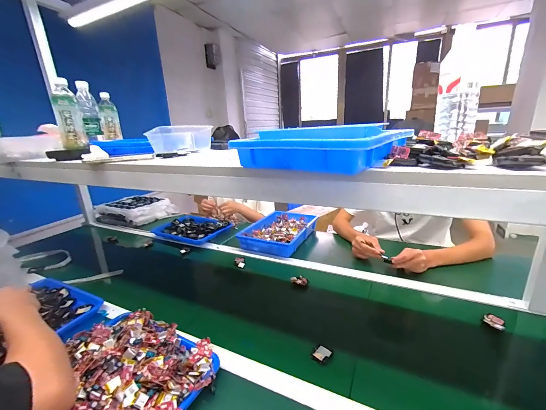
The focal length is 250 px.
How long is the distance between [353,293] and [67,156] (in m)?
0.888

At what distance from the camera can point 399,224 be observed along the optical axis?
3.431ft

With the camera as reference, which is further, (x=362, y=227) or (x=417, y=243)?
(x=362, y=227)

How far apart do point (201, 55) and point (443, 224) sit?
2524 mm

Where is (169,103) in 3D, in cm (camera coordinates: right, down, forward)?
(-97.7, -96.0, 239.9)

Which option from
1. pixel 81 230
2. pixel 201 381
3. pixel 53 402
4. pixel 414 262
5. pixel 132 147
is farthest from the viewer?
pixel 81 230

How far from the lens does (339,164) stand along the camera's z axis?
0.315 meters

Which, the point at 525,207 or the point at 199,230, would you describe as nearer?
the point at 525,207

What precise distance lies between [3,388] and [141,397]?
0.588ft

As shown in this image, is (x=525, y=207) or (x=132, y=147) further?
(x=132, y=147)

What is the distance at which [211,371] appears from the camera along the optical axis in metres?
0.484

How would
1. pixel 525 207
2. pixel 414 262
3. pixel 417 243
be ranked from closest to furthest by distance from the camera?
pixel 525 207, pixel 414 262, pixel 417 243

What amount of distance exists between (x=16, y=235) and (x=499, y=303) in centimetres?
231.2

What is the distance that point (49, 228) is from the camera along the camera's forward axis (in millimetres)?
1745

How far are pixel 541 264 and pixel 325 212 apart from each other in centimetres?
199.1

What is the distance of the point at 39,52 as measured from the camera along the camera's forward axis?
1050 millimetres

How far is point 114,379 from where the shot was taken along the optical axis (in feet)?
1.430

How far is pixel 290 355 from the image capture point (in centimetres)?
72.1

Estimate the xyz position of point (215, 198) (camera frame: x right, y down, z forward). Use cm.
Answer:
(-31.9, -3.5, 141.2)

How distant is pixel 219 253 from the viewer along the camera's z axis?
102.1cm

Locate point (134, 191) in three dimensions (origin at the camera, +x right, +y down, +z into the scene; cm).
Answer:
(-88.0, -8.3, 160.6)

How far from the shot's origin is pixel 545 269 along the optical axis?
0.592 m

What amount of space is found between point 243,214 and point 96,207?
0.784m
